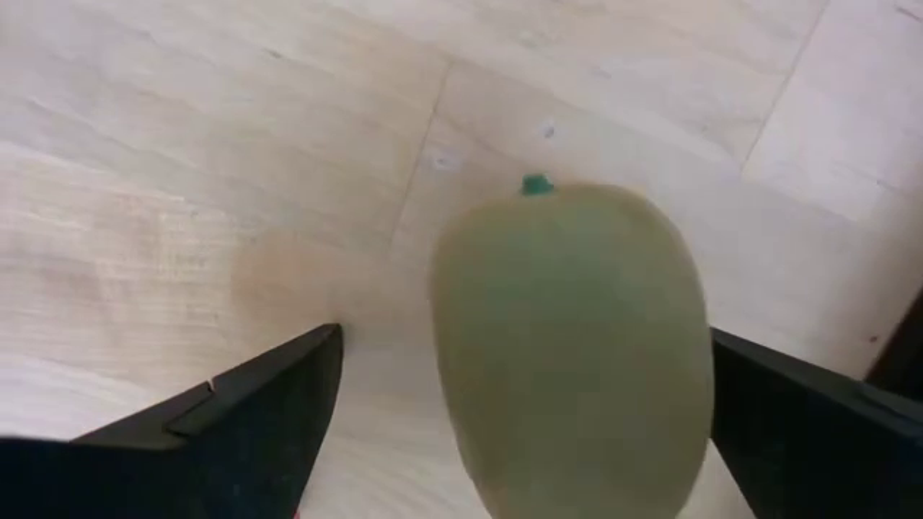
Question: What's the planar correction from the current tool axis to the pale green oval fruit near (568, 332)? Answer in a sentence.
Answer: Relative to where the gripper currently aims, the pale green oval fruit near (568, 332) lies 0.007 m to the right and 0.017 m up.

